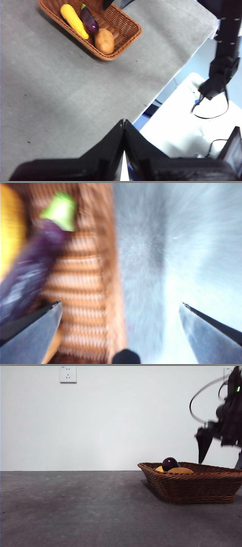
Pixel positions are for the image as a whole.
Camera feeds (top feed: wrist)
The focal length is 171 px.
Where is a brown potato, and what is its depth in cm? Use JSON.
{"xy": [104, 41], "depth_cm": 51.3}
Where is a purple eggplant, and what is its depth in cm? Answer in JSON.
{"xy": [89, 21], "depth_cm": 51.7}
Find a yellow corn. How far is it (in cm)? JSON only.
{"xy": [74, 20], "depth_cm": 52.2}
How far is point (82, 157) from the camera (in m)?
0.077
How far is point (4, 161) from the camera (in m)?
0.374
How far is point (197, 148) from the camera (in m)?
0.500
